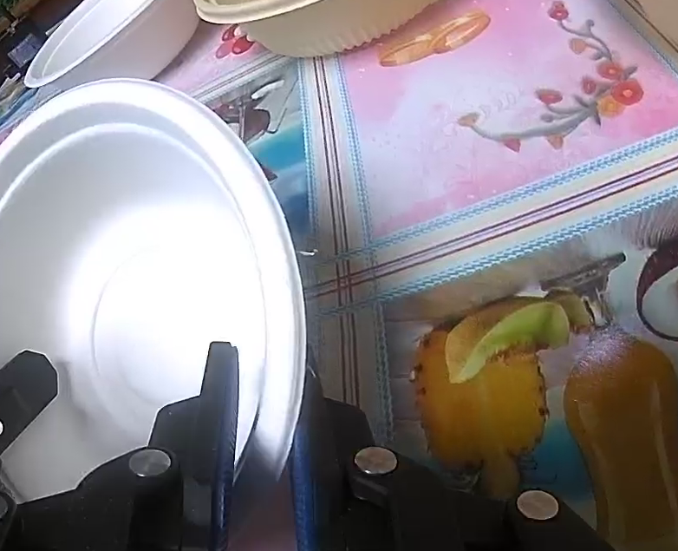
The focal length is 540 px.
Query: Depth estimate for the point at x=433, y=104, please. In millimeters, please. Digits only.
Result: 196
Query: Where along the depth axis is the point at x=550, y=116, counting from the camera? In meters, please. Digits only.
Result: 0.168
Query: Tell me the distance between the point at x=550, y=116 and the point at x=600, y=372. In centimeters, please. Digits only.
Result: 9.2
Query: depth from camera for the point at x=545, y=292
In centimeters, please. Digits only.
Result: 13.8
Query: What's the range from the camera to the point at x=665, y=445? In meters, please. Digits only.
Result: 0.101
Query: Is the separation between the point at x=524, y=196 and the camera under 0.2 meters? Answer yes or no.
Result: yes
